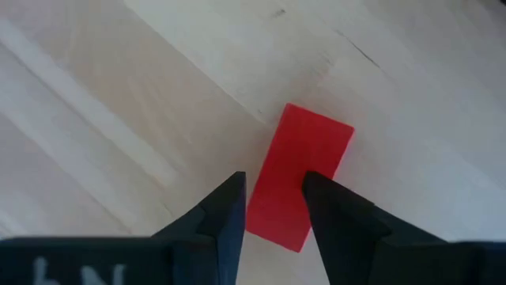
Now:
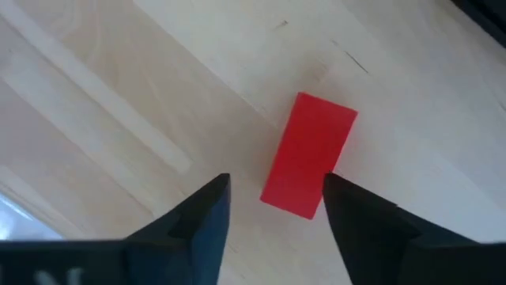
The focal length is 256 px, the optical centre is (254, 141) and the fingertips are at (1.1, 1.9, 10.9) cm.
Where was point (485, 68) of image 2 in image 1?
out of view
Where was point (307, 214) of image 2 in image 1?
[295, 245]
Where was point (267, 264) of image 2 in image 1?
out of view
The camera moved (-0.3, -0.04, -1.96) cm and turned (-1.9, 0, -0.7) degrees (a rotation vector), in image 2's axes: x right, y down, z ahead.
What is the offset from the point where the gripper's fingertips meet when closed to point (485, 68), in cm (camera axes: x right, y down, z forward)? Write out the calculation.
In image 1: out of view, so can't triangulate
Depth ≈ 12.4 cm
Right of the camera ≈ 11.4 cm
Down from the camera ≈ -3.6 cm
Offset = (right, down, depth) − fingertips = (11.4, -3.6, 12.4) − (1.1, 1.9, 10.9) = (10.3, -5.5, 1.5) cm
Between the fingers? no
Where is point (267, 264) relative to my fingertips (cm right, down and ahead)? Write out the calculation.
In image 1: out of view, so can't triangulate
Depth ≈ 16.0 cm
Right of the camera = (x − centre x) × depth / focal length = (267 − 254) × 16.0 / 256 = 0.8 cm
Down from the camera = (y − centre y) × depth / focal length = (264 − 141) × 16.0 / 256 = 7.7 cm
Offset = (right, down, depth) − fingertips = (0.8, 7.7, 16.0) − (1.1, 1.9, 10.9) = (-0.3, 5.8, 5.1) cm
Between the fingers? no
